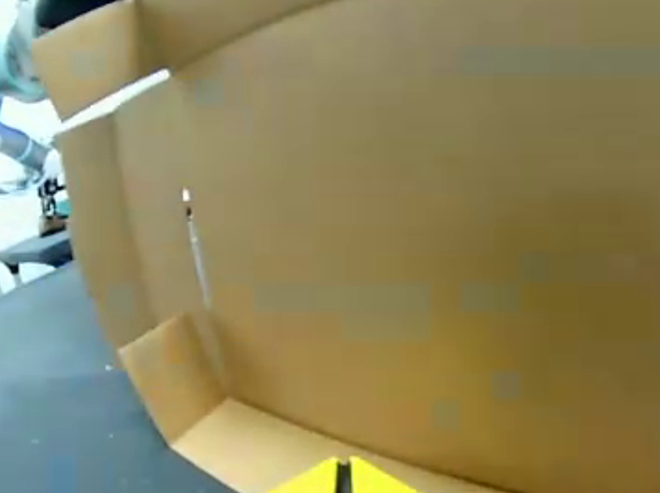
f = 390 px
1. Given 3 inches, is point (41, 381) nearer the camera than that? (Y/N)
N
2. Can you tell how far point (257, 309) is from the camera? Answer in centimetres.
Maybe 14 centimetres.
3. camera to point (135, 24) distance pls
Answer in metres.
Looks like 0.12 metres.
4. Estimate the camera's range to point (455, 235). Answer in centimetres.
That's 9 centimetres.
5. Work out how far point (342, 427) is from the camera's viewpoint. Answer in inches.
Roughly 5 inches from the viewpoint.
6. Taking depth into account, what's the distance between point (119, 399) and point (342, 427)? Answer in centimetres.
Straight line: 12 centimetres.
